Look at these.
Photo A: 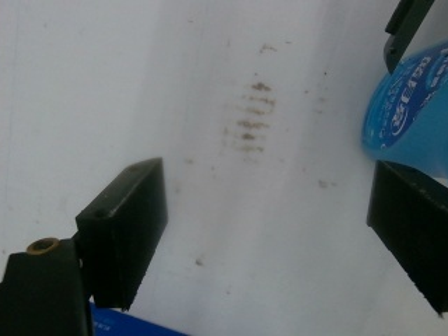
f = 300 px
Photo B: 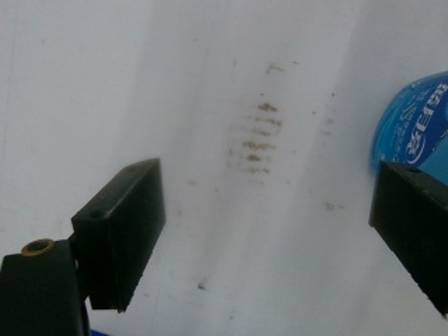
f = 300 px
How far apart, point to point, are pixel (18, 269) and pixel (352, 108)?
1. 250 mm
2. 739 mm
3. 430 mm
1
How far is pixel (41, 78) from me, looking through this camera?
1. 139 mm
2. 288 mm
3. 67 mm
2
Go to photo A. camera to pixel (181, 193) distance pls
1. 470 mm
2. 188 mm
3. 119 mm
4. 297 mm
4
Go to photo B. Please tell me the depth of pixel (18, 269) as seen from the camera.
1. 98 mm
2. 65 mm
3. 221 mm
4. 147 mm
2
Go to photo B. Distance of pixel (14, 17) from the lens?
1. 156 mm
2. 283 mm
2
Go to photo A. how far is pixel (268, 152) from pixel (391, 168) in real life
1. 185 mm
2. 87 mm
1
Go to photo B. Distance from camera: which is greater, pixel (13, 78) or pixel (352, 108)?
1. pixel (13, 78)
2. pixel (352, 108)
1
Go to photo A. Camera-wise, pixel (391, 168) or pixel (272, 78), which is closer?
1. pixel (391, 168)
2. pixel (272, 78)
1
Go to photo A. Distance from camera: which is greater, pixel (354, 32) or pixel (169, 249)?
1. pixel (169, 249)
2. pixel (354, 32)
1
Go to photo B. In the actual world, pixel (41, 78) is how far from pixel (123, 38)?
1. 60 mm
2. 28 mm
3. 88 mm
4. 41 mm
3
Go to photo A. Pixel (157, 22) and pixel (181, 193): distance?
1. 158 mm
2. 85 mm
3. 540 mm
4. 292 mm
1
